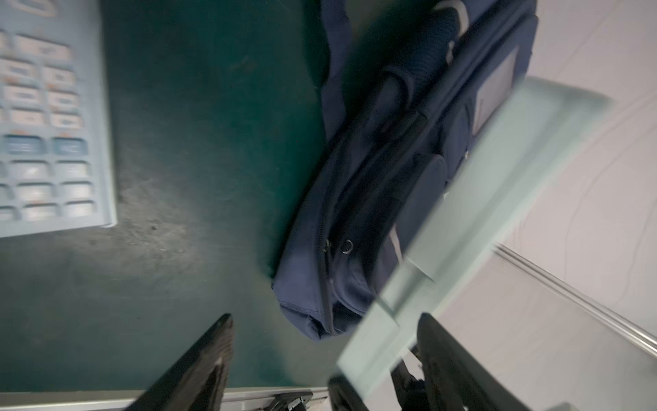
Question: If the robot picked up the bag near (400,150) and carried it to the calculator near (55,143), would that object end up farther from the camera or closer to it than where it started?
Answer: closer

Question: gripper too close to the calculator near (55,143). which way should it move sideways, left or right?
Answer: right

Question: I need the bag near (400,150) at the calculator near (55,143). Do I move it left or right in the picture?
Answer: left

